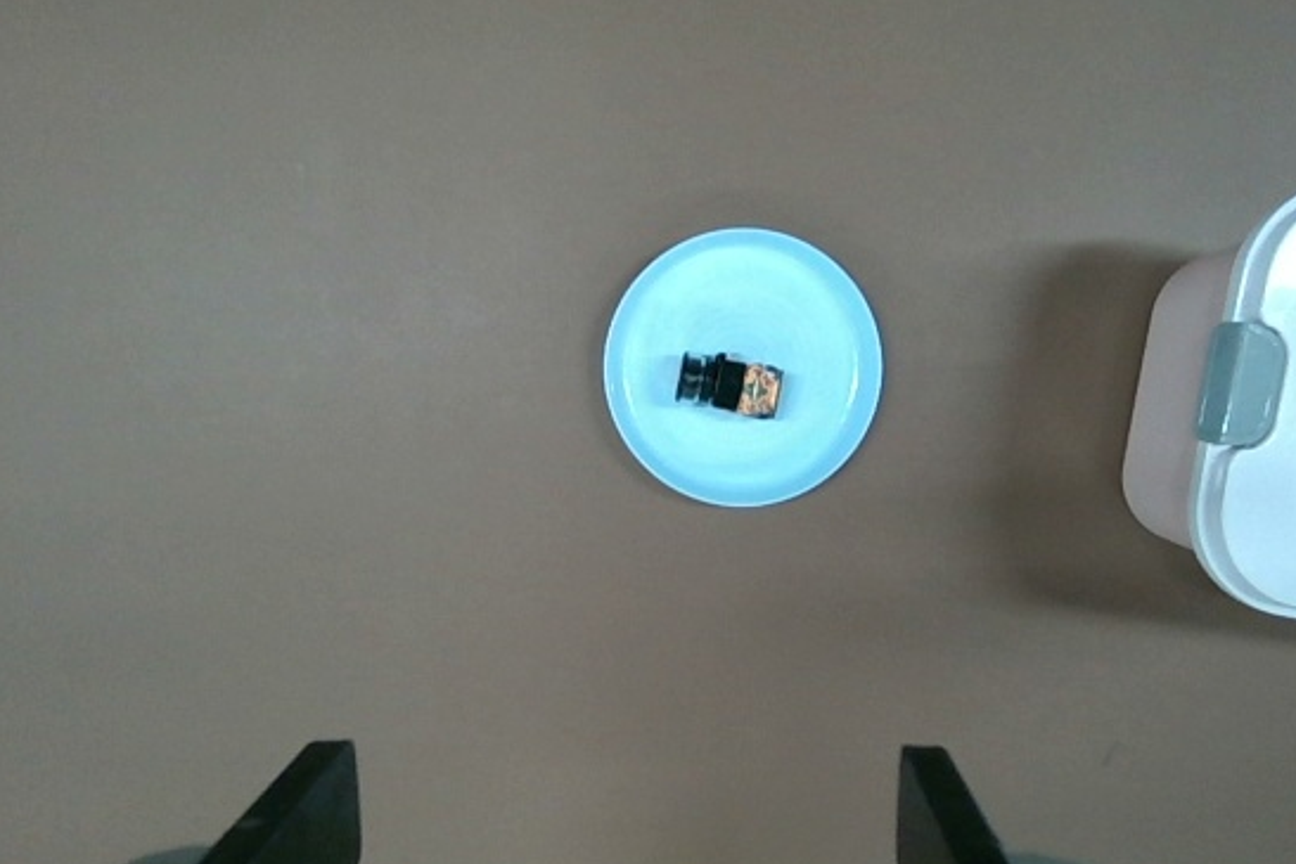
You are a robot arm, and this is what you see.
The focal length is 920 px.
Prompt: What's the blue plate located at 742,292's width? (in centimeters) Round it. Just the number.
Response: 19

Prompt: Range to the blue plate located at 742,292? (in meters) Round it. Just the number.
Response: 0.62

